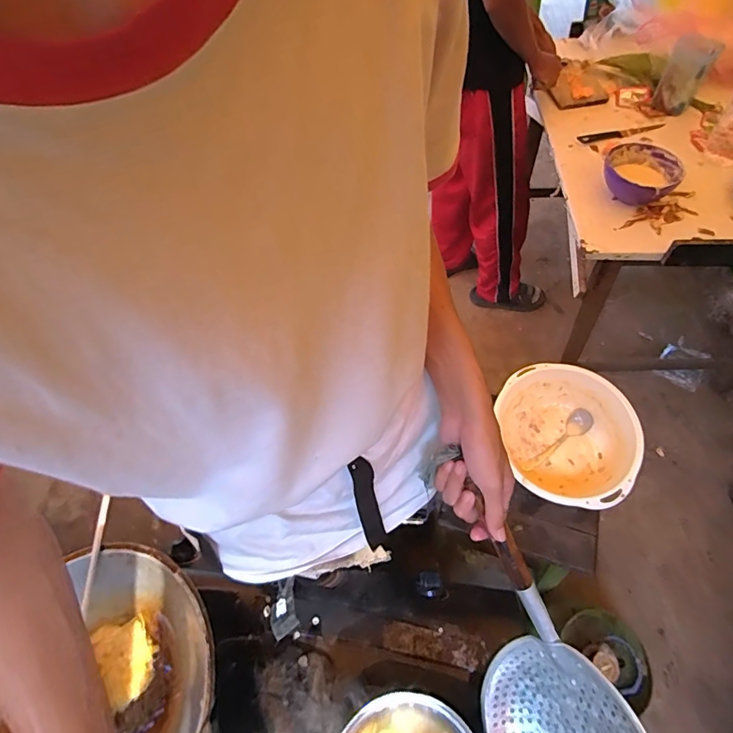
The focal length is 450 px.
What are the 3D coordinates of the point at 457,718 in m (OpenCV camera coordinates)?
(0.106, 0.383, 0.538)

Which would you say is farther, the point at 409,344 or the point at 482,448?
the point at 482,448

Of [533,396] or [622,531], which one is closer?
[533,396]

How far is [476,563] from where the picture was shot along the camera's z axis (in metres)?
1.181

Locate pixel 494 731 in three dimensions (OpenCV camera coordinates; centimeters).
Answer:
(15.0, 40.9, 55.2)

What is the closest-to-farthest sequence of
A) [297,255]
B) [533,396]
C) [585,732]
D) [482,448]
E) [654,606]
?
[297,255] < [482,448] < [585,732] < [533,396] < [654,606]

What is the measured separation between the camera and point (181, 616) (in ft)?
2.101

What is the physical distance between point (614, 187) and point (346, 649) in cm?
97.9

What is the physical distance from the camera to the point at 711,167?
892 mm

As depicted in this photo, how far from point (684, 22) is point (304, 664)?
1547 millimetres

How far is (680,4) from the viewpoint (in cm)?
107.6

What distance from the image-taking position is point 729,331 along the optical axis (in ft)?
4.903

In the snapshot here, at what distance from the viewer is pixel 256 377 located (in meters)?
0.274

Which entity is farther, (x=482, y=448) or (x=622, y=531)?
(x=622, y=531)

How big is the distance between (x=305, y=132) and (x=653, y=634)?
1.440 meters

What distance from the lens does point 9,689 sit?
0.351 m

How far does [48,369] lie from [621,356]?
1.649 m

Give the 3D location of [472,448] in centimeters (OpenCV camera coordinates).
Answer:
(10.7, 7.7, 44.4)

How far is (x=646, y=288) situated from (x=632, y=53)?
903mm

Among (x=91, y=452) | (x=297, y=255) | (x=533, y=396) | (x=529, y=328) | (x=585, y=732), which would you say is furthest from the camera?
(x=529, y=328)

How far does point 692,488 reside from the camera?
1.301m

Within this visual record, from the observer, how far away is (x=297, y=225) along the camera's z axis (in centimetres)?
23.6

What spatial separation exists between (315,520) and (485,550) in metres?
0.862
